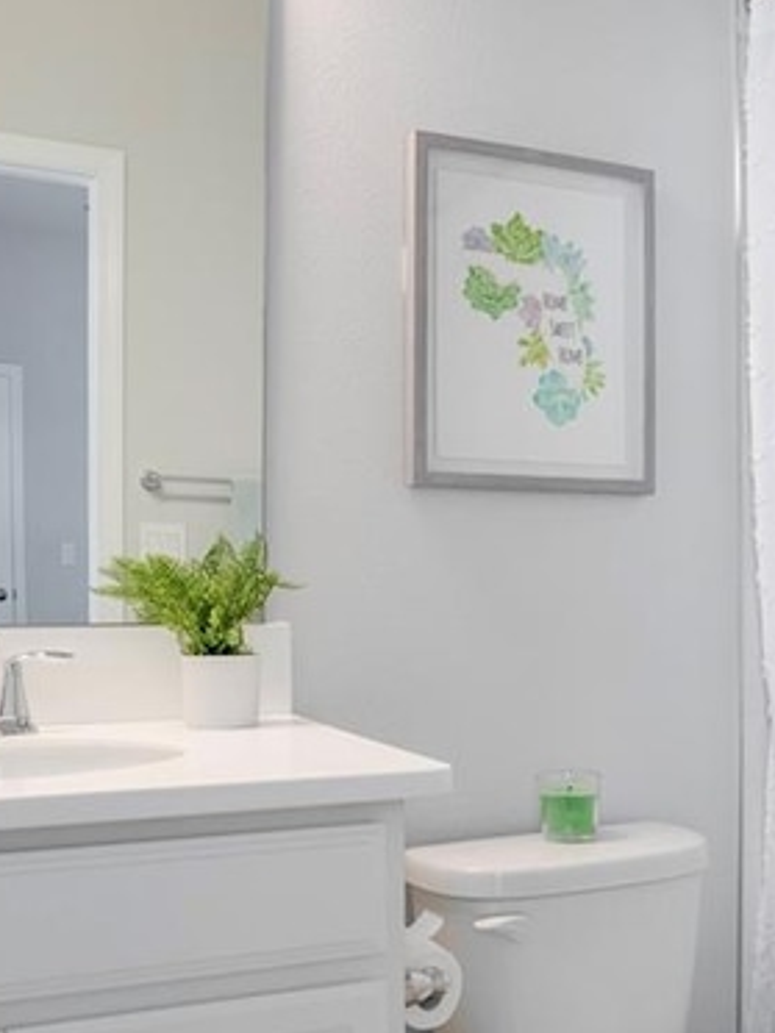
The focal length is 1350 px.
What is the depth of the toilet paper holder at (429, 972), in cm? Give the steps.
Endpoints: (432, 911), (432, 1032)
Real size ≈ 14.0 cm
Size in pixels = 1032 − 911 = 121 px
Depth = focal length × real size / size in pixels = 1350 × 14.0 / 121 = 156.2 cm
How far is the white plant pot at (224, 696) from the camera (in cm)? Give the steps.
Endpoints: (180, 691), (260, 691)
Real size ≈ 9.7 cm
Size in pixels = 260 − 180 = 80 px
Depth = focal length × real size / size in pixels = 1350 × 9.7 / 80 = 163.7 cm
